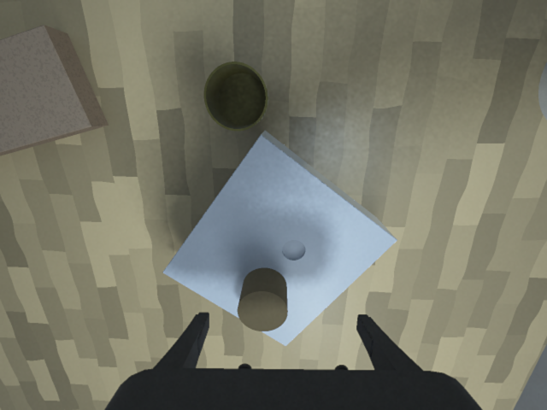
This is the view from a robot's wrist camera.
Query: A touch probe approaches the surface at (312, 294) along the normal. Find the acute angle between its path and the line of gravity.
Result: About 0 degrees
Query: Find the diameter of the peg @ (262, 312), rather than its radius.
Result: About 1.5 inches
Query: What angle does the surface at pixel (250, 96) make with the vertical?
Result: About 90 degrees
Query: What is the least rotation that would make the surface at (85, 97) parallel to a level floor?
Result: About 90 degrees
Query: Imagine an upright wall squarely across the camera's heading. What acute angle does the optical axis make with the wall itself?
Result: About 20 degrees
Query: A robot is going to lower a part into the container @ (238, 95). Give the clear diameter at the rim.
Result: About 1.7 inches
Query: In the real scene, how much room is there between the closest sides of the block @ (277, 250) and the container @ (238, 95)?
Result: About 0.3 inches
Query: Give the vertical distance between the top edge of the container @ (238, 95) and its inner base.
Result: About 1.3 inches
